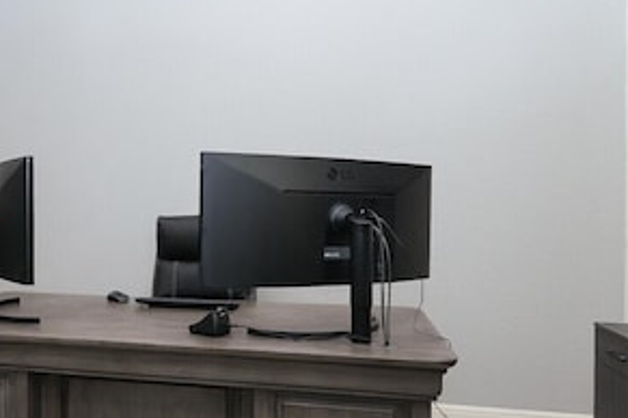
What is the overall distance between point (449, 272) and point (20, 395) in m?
2.34

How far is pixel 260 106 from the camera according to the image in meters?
3.65

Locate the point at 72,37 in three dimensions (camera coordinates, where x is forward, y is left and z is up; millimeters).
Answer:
(3753, 1441, 1026)

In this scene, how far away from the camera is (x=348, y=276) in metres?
1.96

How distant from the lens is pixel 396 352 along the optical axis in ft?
5.89

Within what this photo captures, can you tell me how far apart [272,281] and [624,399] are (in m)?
1.26

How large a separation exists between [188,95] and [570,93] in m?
1.94

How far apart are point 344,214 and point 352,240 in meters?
0.08

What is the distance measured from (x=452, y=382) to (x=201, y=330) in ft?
6.62

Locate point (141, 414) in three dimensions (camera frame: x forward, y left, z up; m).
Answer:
(1.94, 0.52, -0.62)

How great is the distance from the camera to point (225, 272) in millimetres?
1801

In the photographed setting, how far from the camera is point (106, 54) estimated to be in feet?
12.3

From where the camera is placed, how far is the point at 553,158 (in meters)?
3.53

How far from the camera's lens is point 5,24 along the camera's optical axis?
3782 millimetres

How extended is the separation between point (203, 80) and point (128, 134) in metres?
0.54

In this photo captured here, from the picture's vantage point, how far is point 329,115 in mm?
3618

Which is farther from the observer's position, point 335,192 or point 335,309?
point 335,309

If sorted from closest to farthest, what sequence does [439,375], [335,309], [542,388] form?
[439,375], [335,309], [542,388]

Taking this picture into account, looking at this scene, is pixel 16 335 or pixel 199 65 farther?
pixel 199 65

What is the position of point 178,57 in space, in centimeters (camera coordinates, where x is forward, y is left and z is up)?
(369, 78, 87)

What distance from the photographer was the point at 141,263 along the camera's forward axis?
3.71 m

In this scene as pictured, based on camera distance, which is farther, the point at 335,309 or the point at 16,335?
the point at 335,309

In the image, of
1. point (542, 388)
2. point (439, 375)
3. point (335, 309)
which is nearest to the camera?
point (439, 375)
